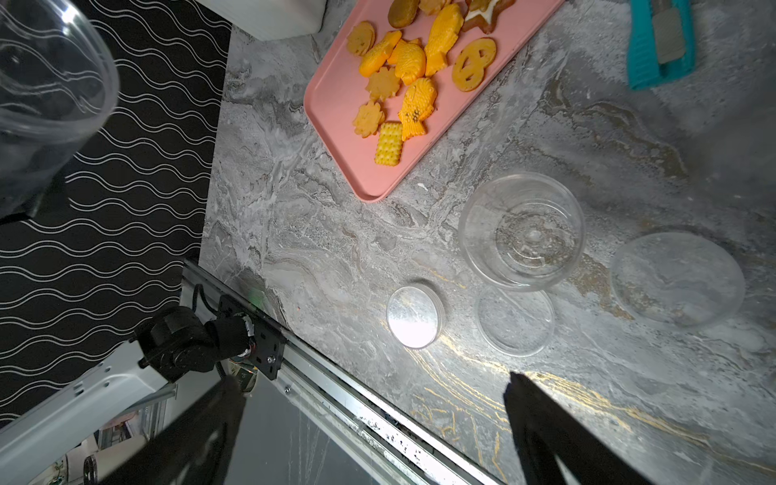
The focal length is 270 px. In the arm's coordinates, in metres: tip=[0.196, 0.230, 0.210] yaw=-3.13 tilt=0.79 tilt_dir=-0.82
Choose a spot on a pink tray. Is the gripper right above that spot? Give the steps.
Pink tray: at (335, 95)
Going straight down, the gripper lands at: (495, 312)
Gap right in the picture: about -0.204 m
Gap up in the picture: about 0.266 m
Picture right, in the arm's axes = (cos(yaw), sin(yaw)) = (cos(-3.13), sin(-3.13)) = (-1.000, -0.012)
Picture up, in the arm's axes = (-sin(yaw), cos(yaw)) = (0.012, -1.000)
Move = gap right * picture right + gap up * picture up = -0.204 * (-1.000, -0.012) + 0.266 * (0.012, -1.000) = (0.207, -0.264) m
Target = tip + move = (0.196, 0.230) + (0.207, -0.264) = (0.403, -0.034) m
Distance to move = sqrt(0.207^2 + (-0.264)^2) = 0.335 m
Lined up (within 0.02 m)? 0.335 >= 0.02, so no
